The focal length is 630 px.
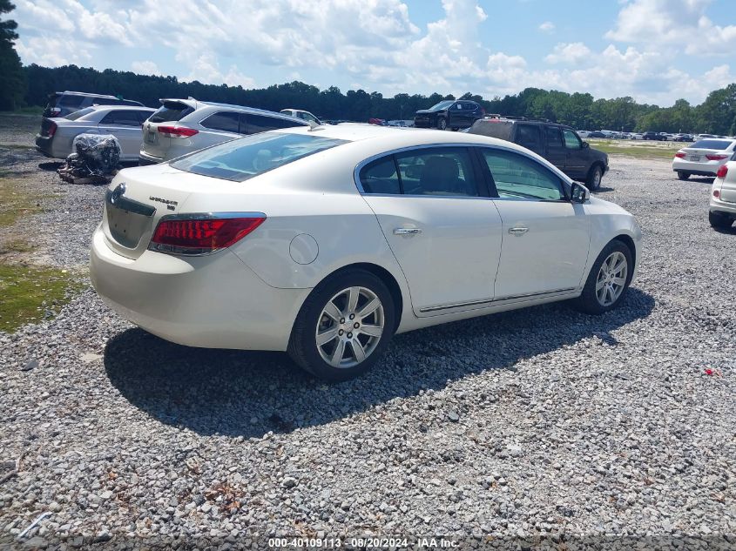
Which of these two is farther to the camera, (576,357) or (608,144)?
(608,144)

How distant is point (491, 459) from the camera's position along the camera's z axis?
3.44 m

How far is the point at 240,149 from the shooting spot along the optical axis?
4.71 meters

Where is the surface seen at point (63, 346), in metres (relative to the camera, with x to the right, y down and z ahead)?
(-2.15, 0.50, 4.46)

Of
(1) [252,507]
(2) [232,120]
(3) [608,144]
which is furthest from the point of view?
(3) [608,144]

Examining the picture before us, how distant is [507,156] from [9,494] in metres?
4.18

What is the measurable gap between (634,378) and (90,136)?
1260 cm

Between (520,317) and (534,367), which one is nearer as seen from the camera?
(534,367)

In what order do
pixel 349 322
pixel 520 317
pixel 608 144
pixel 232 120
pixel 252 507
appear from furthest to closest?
pixel 608 144 → pixel 232 120 → pixel 520 317 → pixel 349 322 → pixel 252 507

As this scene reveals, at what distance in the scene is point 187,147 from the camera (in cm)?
1211

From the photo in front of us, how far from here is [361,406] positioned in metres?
3.95

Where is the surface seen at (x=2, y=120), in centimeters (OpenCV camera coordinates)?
(-1950, -827, 3375)

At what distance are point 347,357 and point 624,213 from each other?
3459 mm

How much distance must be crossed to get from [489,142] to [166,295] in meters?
2.89

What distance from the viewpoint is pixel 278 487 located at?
10.1 feet

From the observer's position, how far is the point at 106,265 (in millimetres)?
3998

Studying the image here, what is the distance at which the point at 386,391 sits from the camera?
164 inches

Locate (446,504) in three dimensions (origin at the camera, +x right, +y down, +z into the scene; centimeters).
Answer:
(37, 109, 302)

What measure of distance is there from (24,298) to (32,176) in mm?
9777

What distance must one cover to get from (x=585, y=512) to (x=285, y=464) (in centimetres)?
150

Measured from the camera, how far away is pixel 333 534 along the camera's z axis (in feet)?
9.14

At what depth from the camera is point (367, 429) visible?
12.0 ft

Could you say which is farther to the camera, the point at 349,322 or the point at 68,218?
the point at 68,218
